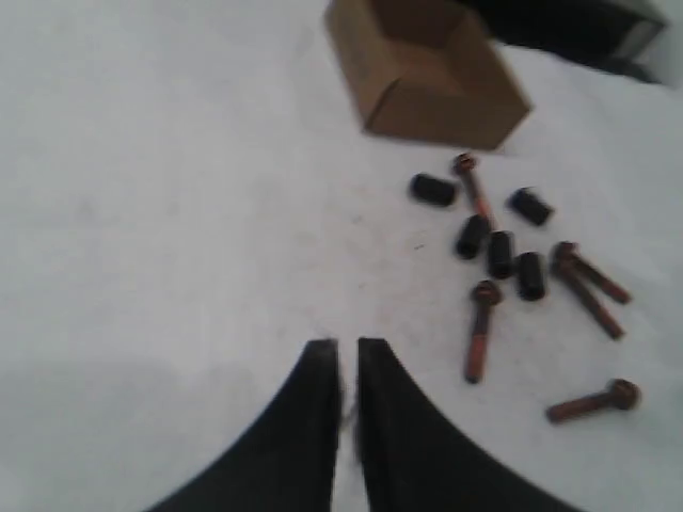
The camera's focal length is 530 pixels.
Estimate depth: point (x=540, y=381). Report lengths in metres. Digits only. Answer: 0.362
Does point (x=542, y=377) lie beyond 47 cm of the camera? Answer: No.
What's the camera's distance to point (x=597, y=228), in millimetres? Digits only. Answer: 534
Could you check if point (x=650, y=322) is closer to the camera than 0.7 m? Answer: Yes.
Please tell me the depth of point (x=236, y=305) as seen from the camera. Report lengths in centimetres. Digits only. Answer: 31.2
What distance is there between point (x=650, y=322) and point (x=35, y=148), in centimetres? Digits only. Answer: 49.7
